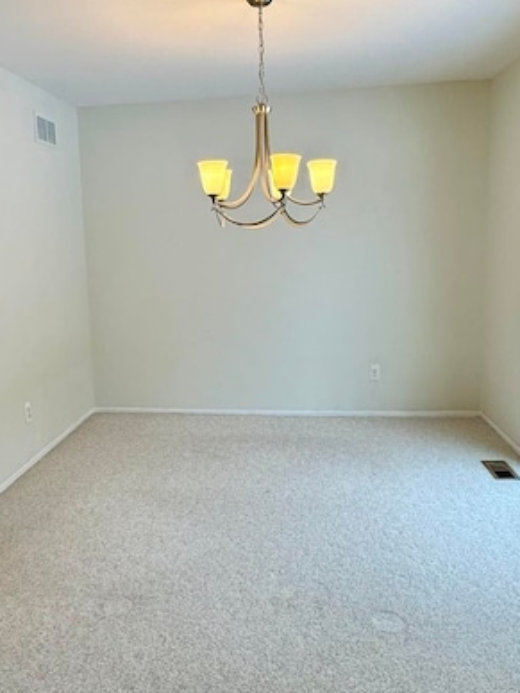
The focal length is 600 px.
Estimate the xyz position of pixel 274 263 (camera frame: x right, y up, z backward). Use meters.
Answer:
(0.09, 0.67, -4.75)

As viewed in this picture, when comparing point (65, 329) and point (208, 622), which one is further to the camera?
point (65, 329)

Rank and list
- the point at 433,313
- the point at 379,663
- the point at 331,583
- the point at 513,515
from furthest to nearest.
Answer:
1. the point at 433,313
2. the point at 513,515
3. the point at 331,583
4. the point at 379,663

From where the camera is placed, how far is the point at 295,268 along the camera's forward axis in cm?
475

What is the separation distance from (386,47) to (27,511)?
3.33m

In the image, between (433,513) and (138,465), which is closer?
(433,513)

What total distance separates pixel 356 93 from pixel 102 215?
7.16 ft

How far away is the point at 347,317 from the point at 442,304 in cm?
72

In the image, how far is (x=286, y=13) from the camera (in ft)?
9.17

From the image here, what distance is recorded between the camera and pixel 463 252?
4671 millimetres

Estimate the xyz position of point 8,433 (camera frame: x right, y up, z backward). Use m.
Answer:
(-1.57, -0.53, -3.61)

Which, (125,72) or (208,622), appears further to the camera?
(125,72)

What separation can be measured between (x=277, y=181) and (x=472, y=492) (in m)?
2.06

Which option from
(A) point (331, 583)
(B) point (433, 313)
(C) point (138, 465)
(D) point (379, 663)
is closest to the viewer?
(D) point (379, 663)

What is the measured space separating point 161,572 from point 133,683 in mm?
665

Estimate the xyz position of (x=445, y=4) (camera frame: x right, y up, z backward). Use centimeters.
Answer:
(85, 161, -283)

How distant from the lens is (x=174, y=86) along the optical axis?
13.5 feet

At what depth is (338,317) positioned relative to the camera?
15.8ft

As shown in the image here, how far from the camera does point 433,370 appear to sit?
4842 mm

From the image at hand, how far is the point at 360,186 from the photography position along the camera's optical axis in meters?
4.59

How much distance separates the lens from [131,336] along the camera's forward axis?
195 inches

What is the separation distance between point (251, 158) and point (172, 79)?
939 millimetres

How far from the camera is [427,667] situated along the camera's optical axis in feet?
7.14
